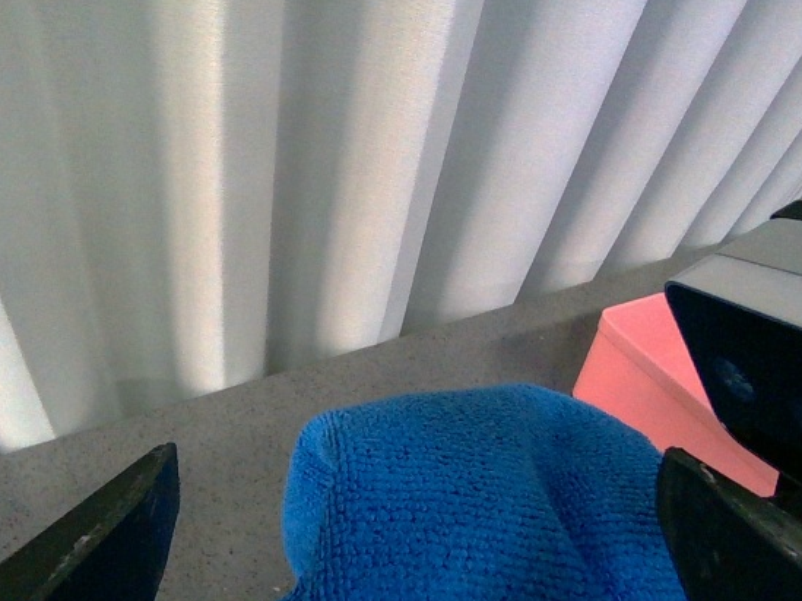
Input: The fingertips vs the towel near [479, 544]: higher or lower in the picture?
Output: Higher.
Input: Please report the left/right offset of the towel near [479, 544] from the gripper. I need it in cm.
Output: 1.1 centimeters to the right.
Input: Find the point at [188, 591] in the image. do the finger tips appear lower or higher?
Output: Higher.
